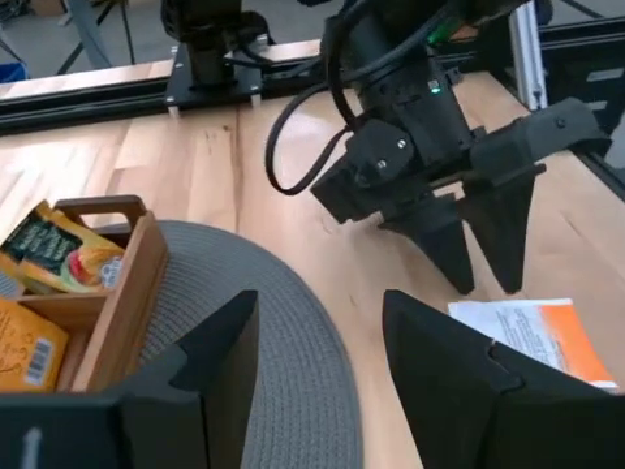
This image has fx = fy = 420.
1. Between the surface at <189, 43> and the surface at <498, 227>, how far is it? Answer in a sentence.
Measured point to point, the surface at <498, 227> and the surface at <189, 43> are 42.0 cm apart.
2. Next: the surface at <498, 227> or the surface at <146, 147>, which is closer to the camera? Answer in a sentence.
Of the surface at <498, 227> and the surface at <146, 147>, the lower depth value goes to the surface at <498, 227>.
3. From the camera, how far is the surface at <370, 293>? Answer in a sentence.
The photo places the surface at <370, 293> at a depth of 31.6 cm.
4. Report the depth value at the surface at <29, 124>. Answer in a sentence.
The distance between the lens and the surface at <29, 124> is 52.7 cm.
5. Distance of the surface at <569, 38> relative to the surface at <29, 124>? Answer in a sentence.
The 3D distance between the surface at <29, 124> and the surface at <569, 38> comes to 71.8 cm.
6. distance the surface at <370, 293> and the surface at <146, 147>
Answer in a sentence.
The estimated distance from the surface at <146, 147> to the surface at <370, 293> is 32.5 cm.
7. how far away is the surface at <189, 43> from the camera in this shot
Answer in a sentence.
Seen from the camera, the surface at <189, 43> lies at a depth of 50.1 cm.
